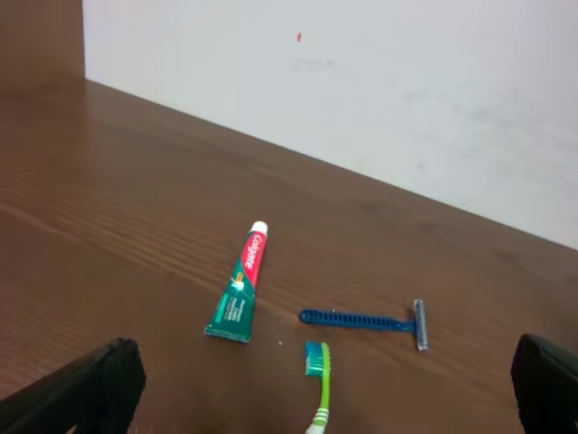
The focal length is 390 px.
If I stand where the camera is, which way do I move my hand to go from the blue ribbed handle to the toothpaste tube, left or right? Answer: left
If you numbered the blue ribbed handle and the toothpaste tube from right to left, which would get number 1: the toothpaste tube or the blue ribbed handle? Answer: the blue ribbed handle
